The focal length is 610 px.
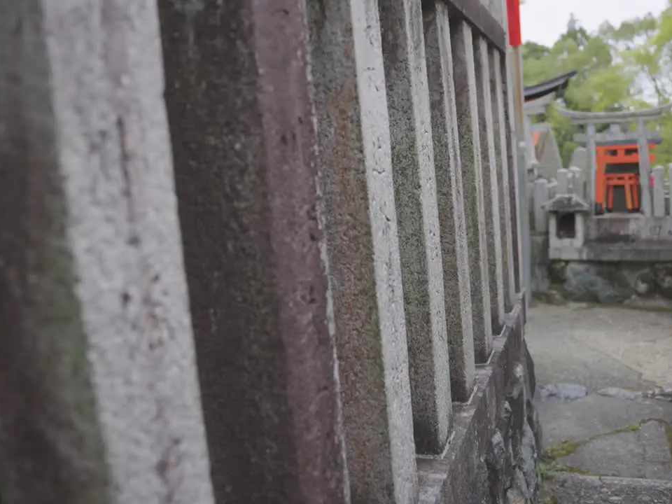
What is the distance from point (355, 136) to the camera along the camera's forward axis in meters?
1.96

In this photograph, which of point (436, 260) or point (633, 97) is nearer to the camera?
point (436, 260)

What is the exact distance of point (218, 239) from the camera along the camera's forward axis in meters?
1.45

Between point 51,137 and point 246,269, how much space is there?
618mm

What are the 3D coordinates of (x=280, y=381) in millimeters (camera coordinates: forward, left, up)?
(1478, 133, -310)

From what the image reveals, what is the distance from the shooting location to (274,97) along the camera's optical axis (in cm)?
140

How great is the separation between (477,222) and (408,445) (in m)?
1.91

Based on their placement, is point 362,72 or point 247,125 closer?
point 247,125

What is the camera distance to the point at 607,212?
1458cm

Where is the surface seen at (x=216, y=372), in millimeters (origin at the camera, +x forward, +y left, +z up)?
(1525, 295, -299)

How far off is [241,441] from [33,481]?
630 millimetres

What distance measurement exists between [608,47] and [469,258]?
22.9 meters

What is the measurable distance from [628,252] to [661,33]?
8.32m

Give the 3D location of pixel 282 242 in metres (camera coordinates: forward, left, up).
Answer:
(1.43, 0.12, 0.02)

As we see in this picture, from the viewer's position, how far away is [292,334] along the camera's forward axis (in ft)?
4.82

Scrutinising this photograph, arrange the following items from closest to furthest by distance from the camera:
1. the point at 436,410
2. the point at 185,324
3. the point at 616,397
the point at 185,324
the point at 436,410
the point at 616,397

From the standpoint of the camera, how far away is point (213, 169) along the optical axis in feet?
4.67

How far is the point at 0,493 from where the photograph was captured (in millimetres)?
1025

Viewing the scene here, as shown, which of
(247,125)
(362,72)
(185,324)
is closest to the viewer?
(185,324)

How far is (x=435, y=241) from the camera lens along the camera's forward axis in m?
2.74

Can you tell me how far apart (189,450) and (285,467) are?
474 mm

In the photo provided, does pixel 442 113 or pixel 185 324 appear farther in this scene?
pixel 442 113

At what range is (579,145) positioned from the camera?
23513 mm
